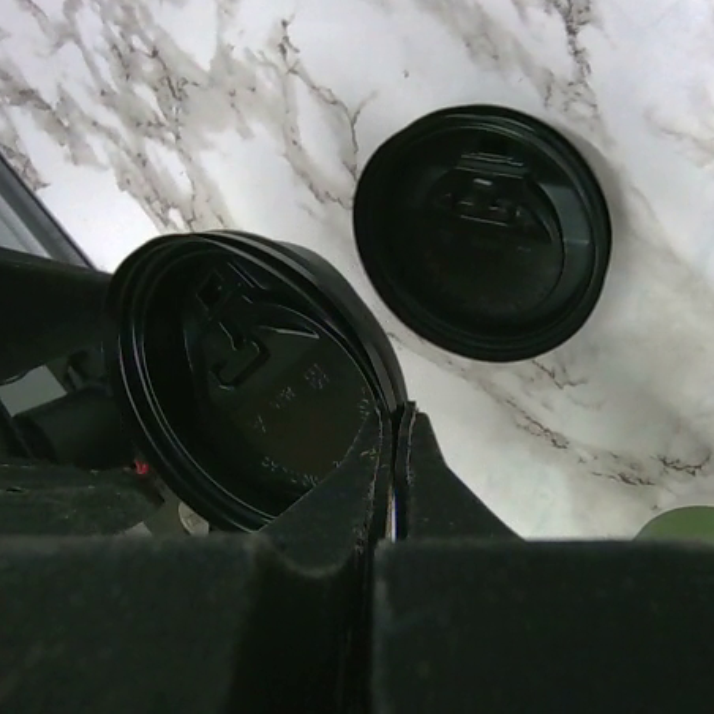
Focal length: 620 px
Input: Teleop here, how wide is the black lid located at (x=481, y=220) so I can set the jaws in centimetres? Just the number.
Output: 9.0
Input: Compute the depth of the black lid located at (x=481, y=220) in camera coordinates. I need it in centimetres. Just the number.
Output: 22.0
